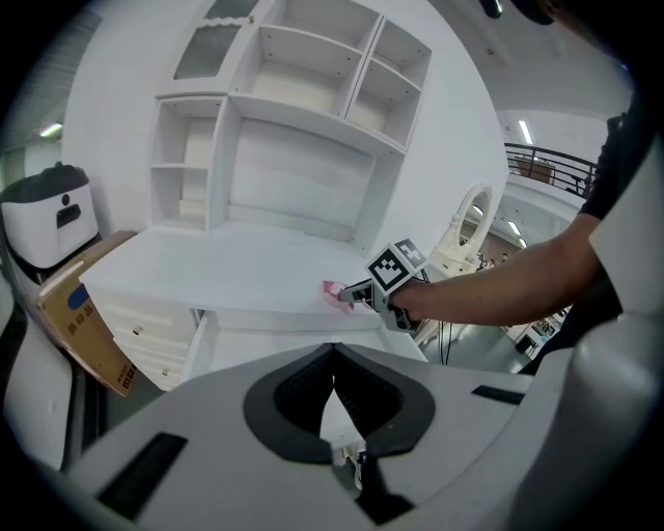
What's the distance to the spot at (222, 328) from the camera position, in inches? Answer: Approx. 14.0 inches
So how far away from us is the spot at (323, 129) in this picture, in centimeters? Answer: Approx. 53.7 centimeters
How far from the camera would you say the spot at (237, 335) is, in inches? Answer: Approx. 14.1 inches
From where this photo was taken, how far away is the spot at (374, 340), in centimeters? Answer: Approx. 49.0 centimeters
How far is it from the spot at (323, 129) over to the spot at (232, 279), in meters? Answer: Approx. 0.676 meters
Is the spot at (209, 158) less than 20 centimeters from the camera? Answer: Nope
